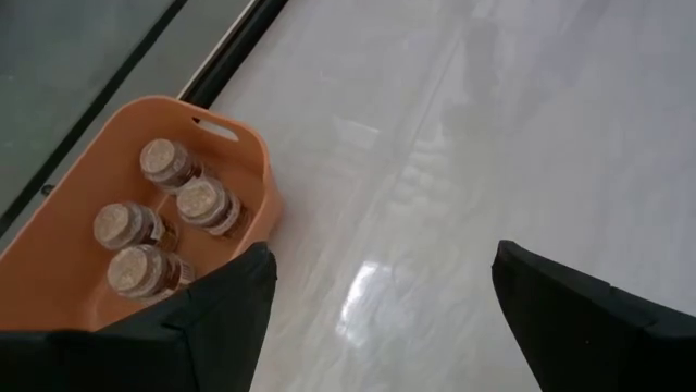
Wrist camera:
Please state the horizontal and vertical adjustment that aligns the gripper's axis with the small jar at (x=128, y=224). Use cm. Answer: 17.7 cm to the left and 5.2 cm down
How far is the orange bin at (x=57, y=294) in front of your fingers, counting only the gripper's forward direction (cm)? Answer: 13.7 cm
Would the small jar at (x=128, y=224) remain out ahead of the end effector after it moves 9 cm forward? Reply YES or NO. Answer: YES
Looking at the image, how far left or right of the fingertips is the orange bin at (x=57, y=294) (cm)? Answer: 24.4 cm to the left
